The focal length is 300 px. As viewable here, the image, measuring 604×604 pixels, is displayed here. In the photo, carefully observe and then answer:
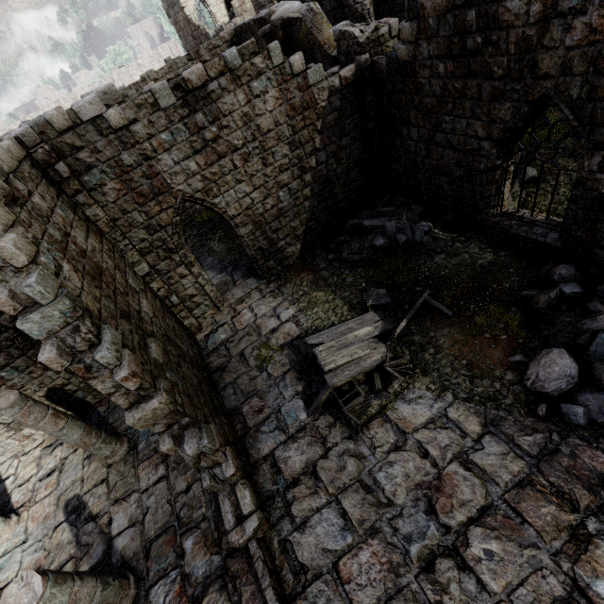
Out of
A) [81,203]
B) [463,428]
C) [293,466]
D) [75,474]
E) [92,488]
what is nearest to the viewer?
[463,428]

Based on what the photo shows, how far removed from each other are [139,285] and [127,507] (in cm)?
561

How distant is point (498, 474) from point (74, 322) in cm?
759

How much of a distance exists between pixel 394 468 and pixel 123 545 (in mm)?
6428

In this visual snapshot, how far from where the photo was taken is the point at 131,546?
6.86 meters

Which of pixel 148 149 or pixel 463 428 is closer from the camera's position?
pixel 463 428

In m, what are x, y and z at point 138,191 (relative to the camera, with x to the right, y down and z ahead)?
(-4.40, -2.98, 8.12)

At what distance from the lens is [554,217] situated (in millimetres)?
7641

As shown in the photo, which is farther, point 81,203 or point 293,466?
point 81,203

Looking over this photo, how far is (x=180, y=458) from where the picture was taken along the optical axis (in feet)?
26.0

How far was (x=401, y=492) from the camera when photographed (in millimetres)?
5789

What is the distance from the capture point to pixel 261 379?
28.6ft

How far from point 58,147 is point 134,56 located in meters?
97.9

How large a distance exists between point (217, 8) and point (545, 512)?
35477mm

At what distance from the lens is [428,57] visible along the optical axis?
287 inches

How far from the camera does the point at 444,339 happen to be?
751 centimetres

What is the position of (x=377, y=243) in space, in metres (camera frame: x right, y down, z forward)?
(2.43, -1.88, 9.64)

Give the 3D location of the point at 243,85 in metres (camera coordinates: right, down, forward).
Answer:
(-1.57, -5.78, 8.05)

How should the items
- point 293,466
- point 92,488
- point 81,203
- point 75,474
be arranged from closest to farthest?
point 293,466
point 81,203
point 92,488
point 75,474

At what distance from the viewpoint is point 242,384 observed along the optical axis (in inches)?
347

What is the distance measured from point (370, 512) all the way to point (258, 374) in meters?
4.49

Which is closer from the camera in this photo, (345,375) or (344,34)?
(345,375)

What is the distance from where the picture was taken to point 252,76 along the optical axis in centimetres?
806
